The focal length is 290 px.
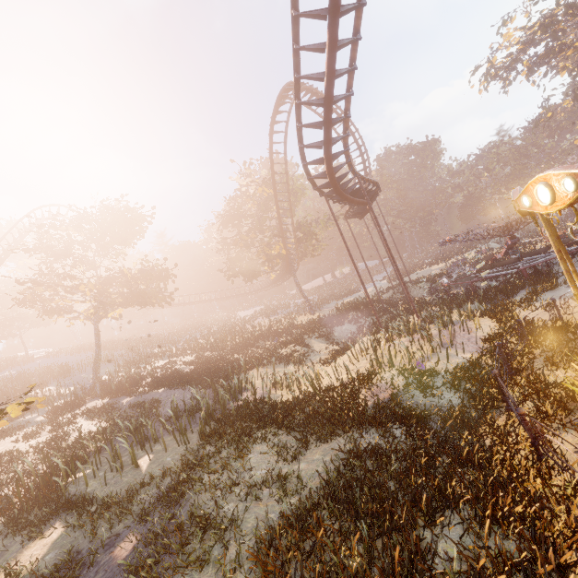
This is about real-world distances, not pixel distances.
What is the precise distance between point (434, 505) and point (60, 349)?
198 feet

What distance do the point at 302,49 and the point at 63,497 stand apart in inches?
648

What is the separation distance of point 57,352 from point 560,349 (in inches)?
2198

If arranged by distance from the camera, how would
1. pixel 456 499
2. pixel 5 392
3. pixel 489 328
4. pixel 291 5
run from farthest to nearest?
pixel 5 392 > pixel 489 328 > pixel 291 5 > pixel 456 499

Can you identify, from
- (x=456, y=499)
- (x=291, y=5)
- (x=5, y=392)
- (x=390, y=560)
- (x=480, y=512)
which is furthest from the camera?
(x=5, y=392)

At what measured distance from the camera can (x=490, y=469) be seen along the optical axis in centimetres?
622

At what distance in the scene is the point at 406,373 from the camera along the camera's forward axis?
10854mm

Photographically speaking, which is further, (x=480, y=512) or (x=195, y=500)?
(x=195, y=500)

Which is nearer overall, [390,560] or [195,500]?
[390,560]

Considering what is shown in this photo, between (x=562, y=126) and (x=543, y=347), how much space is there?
7150 cm

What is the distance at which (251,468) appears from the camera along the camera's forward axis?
25.1 feet

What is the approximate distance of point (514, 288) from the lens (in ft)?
57.2

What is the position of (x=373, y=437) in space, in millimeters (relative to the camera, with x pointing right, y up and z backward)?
(2244, -3935, -7796)

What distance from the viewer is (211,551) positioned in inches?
202

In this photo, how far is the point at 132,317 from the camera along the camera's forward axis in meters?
57.2

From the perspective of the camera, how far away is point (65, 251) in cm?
2220

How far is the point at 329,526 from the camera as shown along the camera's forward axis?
5083mm

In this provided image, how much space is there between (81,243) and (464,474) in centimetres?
2736

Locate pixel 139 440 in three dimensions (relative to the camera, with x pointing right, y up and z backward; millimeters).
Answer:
(-5630, -5707, -11111)

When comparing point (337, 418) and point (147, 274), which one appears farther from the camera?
point (147, 274)

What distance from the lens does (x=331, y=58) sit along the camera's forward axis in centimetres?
977

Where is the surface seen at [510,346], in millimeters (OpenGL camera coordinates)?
(8488, -2203, -11303)

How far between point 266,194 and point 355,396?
2839 centimetres
